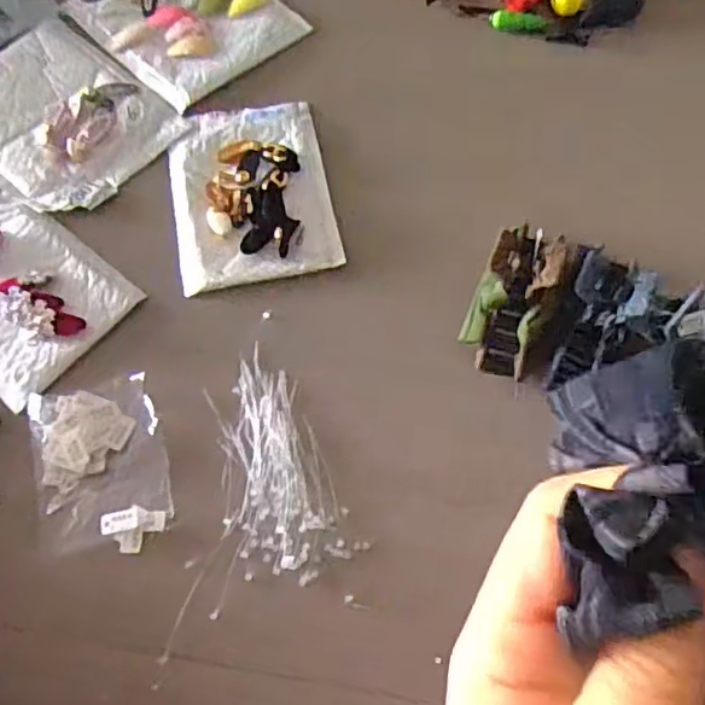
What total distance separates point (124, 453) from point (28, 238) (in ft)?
0.67

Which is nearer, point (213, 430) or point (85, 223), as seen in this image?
point (213, 430)

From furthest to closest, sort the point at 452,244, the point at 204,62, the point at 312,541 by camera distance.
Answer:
the point at 204,62
the point at 452,244
the point at 312,541

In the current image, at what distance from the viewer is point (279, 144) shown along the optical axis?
616 mm

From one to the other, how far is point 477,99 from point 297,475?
361mm

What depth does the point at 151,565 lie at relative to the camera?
1.552 feet

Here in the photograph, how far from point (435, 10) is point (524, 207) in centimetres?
23.8

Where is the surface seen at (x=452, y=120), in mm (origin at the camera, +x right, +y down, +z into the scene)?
(86, -201, 621)

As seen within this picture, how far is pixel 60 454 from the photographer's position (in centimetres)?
49.8

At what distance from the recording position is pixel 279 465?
0.50 m

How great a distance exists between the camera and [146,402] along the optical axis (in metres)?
0.52

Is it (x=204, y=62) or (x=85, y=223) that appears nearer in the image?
(x=85, y=223)

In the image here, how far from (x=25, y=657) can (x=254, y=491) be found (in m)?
0.17

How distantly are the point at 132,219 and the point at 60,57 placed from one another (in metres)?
0.20

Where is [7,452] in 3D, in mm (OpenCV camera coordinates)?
(-240, 69, 505)

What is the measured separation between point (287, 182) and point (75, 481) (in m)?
0.29

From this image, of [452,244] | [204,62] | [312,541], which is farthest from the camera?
[204,62]

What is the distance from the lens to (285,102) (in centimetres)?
64.7

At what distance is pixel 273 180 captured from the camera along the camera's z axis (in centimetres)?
59.5

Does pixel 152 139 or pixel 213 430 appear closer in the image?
pixel 213 430

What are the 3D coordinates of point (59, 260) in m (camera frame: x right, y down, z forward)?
(-0.232, -0.073, 0.573)

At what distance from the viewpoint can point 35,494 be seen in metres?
0.49

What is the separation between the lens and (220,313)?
55.5 centimetres
